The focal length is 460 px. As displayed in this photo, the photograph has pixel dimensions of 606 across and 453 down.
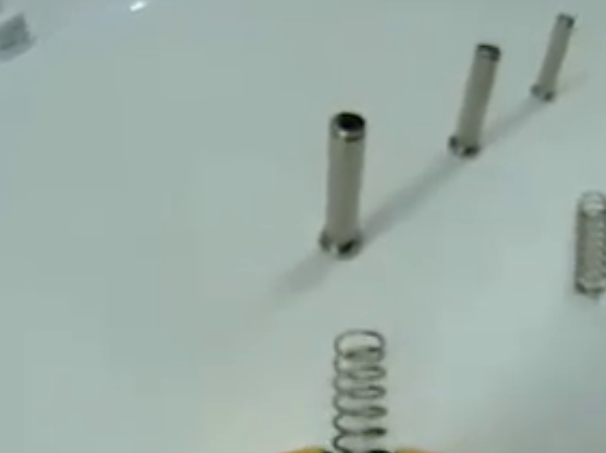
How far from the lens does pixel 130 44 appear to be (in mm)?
317

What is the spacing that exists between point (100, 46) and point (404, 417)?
1.108 ft

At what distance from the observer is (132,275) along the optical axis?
0.173m

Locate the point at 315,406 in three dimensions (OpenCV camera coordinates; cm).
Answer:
(0.3, 5.7, 13.7)

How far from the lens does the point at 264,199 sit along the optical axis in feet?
0.653

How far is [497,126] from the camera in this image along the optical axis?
23.6 centimetres

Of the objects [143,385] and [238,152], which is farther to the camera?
[238,152]

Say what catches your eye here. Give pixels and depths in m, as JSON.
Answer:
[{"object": "spring", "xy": [359, 382], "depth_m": 0.142}]

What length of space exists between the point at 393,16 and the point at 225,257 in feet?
0.870

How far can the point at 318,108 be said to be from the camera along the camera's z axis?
0.806 ft

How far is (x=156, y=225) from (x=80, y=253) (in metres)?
0.036

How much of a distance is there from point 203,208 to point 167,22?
229 millimetres

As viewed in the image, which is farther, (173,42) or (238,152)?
(173,42)

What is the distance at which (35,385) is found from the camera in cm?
14.1

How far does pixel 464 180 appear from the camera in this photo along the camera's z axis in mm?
206

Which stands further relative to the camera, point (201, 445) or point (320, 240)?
point (320, 240)

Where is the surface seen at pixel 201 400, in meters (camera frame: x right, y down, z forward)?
(-0.034, 0.056, 0.139)

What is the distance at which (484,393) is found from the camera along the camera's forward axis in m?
0.136
